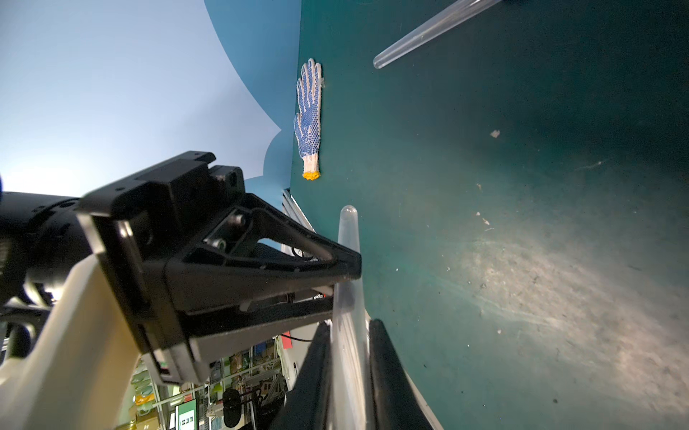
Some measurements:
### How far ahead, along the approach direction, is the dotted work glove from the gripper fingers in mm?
418

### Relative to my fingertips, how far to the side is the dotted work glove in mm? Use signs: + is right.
-72

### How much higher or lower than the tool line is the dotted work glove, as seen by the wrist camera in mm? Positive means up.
+13

